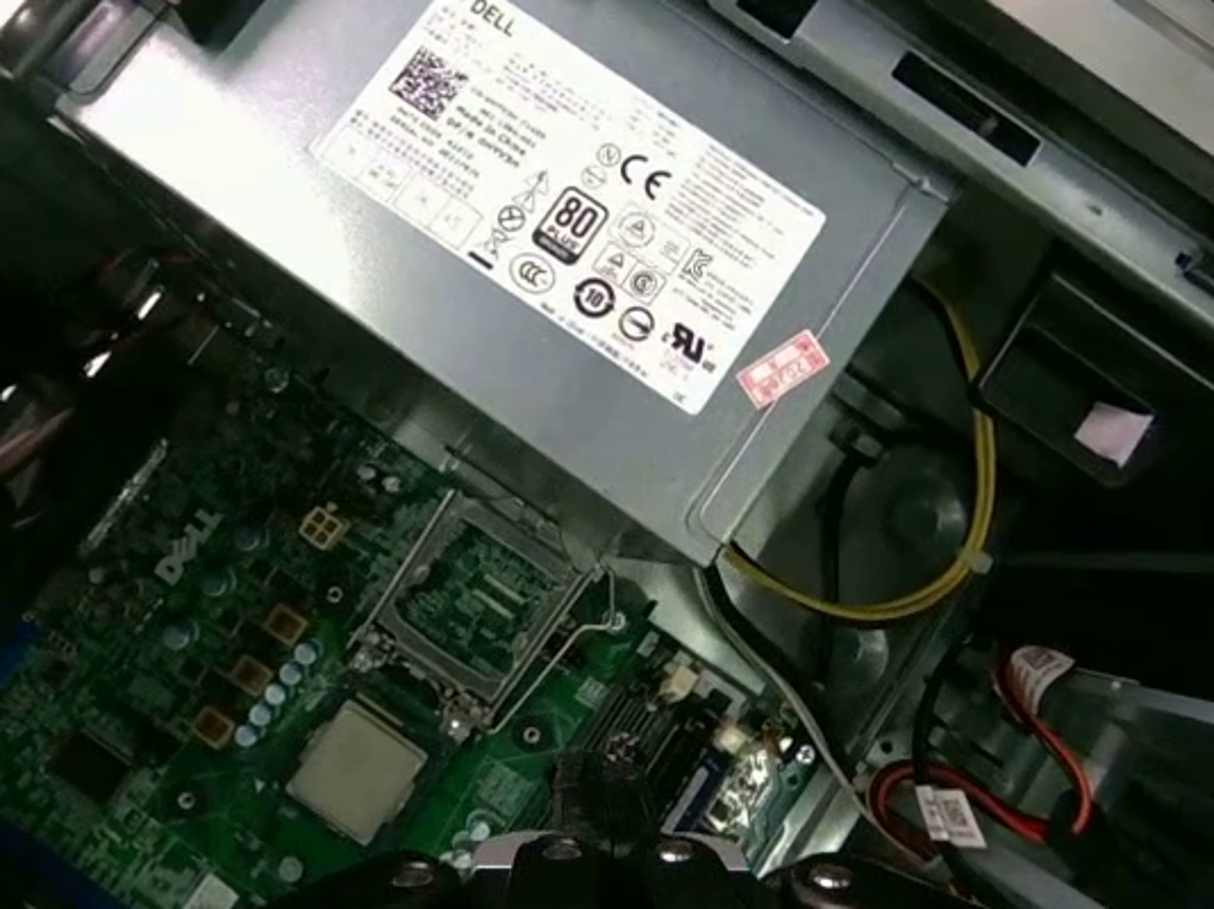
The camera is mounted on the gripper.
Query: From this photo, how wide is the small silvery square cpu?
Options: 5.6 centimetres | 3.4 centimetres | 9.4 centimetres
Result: 3.4 centimetres
